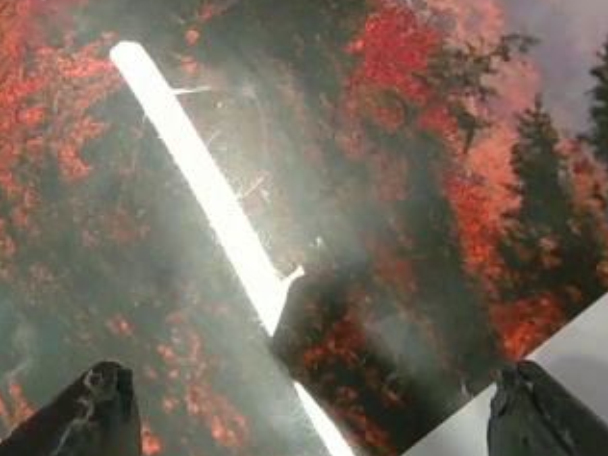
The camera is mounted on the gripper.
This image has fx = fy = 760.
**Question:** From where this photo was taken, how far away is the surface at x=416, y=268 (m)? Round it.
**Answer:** 0.10 meters

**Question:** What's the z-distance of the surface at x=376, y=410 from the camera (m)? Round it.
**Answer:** 0.11 meters

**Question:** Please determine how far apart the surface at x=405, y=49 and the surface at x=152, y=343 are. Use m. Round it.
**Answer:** 0.06 meters

